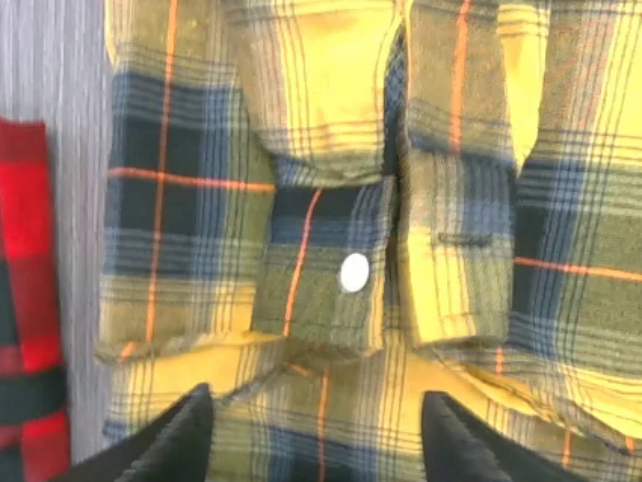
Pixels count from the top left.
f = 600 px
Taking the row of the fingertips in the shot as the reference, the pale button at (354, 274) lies above it.
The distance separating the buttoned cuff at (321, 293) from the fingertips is 6.0 centimetres.
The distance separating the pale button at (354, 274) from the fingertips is 5.7 centimetres.
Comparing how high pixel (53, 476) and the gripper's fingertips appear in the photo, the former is lower.
